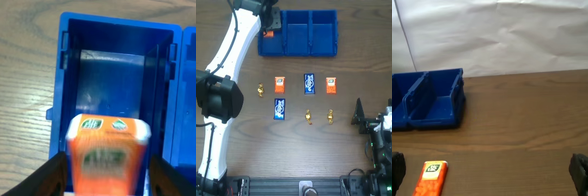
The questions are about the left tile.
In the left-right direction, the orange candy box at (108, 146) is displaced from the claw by 2 mm right.
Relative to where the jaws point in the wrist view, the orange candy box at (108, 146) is 24 mm up.
